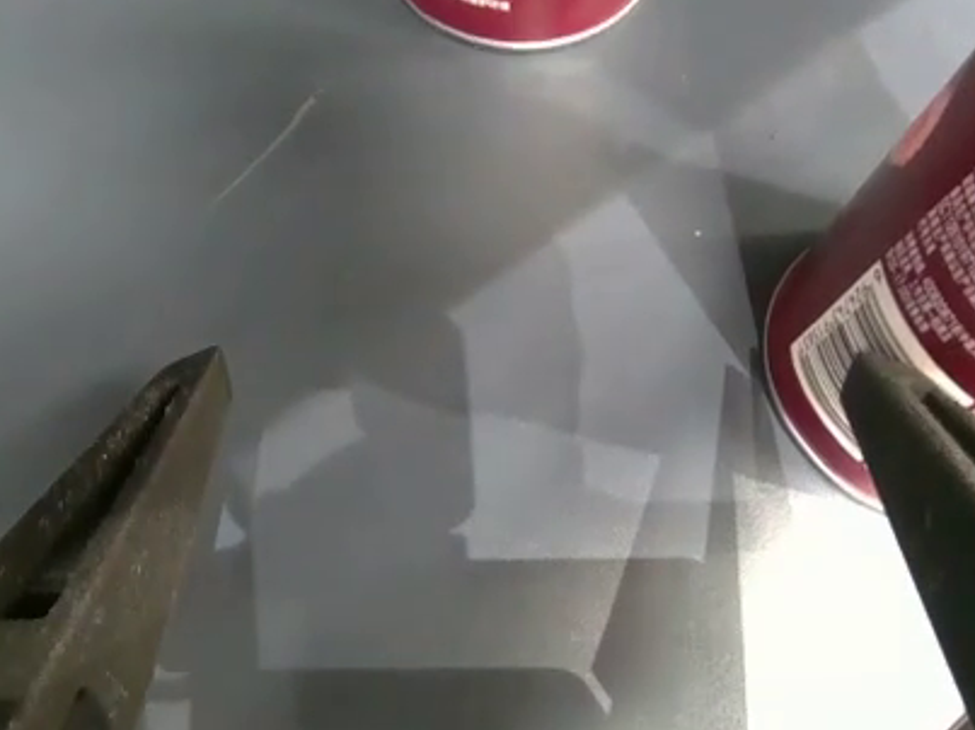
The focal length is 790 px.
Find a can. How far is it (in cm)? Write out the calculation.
Location: (518, 13)
Edges: (417, 13), (625, 13)
Apparent size = 625 - 417 = 208 px
True size ~ 4.6 cm
Depth = focal length * true size / apparent size = 790 * 4.6 / 208 = 17.5 cm
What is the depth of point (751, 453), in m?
0.147
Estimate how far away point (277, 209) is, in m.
0.157
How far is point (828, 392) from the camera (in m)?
0.134
